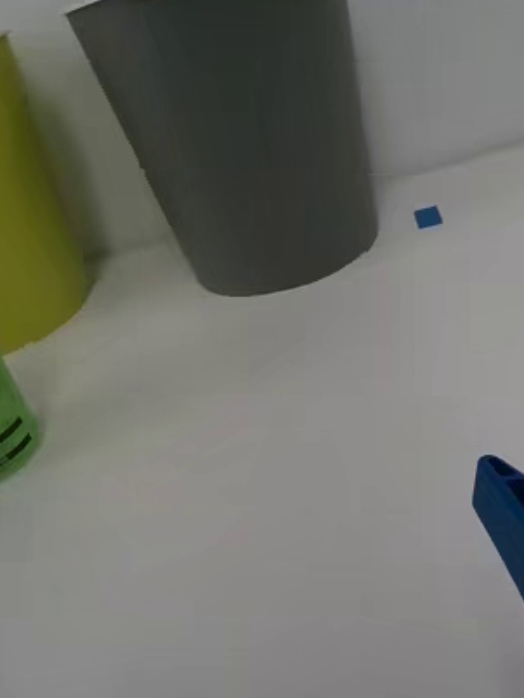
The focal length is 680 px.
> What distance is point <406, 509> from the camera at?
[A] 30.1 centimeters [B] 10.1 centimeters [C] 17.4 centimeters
[A]
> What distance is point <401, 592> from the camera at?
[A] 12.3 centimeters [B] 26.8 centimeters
[B]
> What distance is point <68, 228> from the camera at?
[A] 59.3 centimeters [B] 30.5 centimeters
[A]
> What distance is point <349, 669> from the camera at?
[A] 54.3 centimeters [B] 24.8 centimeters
[B]
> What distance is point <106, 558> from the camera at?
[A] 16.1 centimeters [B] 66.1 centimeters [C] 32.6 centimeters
[C]
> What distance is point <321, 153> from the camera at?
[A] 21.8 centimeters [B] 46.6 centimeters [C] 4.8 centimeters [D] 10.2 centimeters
[B]
